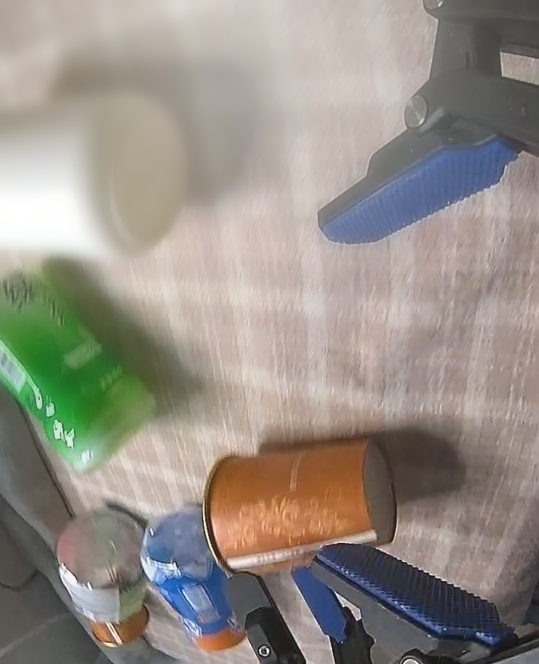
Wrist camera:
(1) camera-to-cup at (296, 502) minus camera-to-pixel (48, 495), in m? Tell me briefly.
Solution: Looks like -0.171 metres.
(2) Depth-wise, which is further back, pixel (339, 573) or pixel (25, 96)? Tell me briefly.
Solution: Pixel (25, 96) is the farther one.
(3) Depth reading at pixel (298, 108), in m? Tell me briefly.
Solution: Close to 0.167 metres.
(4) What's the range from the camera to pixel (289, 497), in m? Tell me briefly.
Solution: Roughly 0.202 metres from the viewpoint.
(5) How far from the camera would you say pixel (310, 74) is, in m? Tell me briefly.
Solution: The depth is 0.159 metres.
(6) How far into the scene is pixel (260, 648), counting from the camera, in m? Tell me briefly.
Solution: Somewhere near 0.159 metres.
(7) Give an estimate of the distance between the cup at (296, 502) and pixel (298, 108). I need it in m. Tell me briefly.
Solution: Looks like 0.171 metres.
